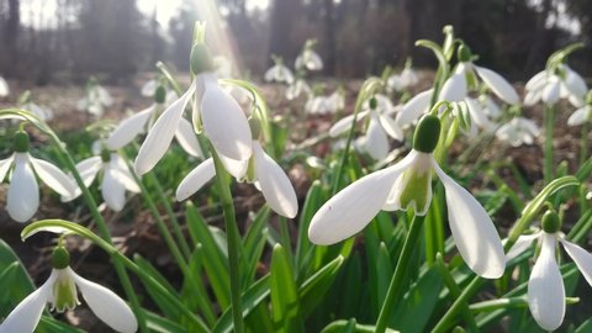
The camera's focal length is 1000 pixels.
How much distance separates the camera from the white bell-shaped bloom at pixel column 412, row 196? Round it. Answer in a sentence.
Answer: In this image, the depth of the white bell-shaped bloom at pixel column 412, row 196 is roughly 18 centimetres.
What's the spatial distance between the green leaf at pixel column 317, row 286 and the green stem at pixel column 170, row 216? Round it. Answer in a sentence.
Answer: Taking depth into account, the green leaf at pixel column 317, row 286 and the green stem at pixel column 170, row 216 are 5 centimetres apart.
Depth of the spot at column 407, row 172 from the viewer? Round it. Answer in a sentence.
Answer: The depth of the spot at column 407, row 172 is 18 centimetres.
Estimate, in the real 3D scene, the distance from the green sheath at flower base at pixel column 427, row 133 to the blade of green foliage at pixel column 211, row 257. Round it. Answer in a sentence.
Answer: Between the green sheath at flower base at pixel column 427, row 133 and the blade of green foliage at pixel column 211, row 257, the distance is 12 centimetres.
